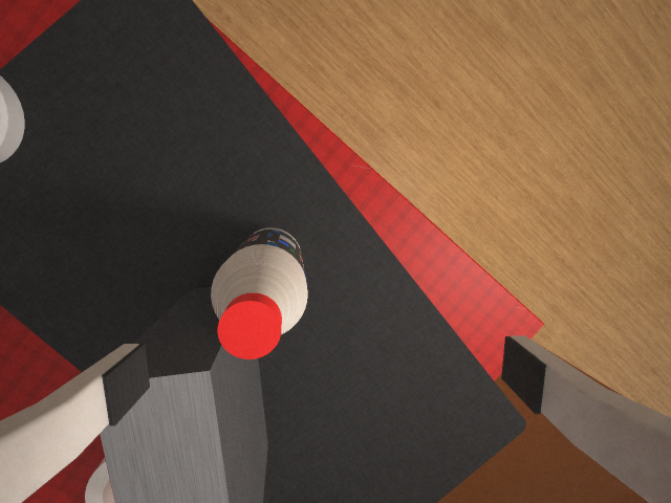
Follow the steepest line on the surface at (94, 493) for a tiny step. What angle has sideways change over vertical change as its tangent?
approx. 90 degrees

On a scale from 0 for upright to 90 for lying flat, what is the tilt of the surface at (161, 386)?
approx. 90 degrees

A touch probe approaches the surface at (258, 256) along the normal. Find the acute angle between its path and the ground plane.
approx. 26 degrees

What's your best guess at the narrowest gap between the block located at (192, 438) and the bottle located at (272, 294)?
approx. 0.4 centimetres

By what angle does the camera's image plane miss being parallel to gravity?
approx. 77 degrees

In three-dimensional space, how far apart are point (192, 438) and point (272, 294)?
approx. 8.9 centimetres

